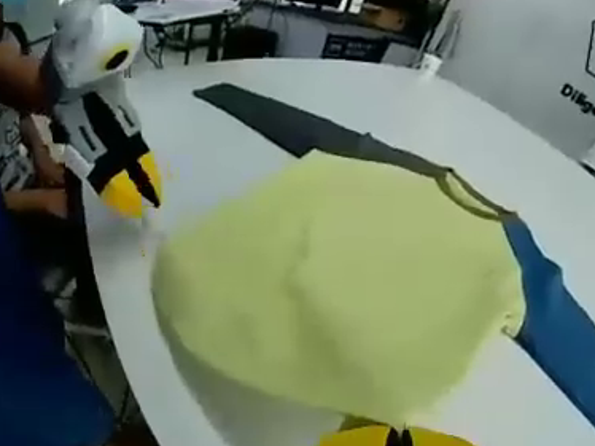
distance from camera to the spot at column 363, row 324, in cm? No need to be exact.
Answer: The depth is 25 centimeters.
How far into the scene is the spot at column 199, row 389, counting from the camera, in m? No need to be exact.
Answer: 0.20 meters or so.
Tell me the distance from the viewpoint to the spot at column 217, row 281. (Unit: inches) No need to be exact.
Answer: I'd estimate 11 inches.
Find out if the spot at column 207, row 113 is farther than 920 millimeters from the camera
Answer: No.
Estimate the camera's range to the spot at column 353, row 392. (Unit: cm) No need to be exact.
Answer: 21 centimeters, roughly.
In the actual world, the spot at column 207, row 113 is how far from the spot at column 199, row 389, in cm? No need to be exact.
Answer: Roughly 44 centimeters in a straight line.
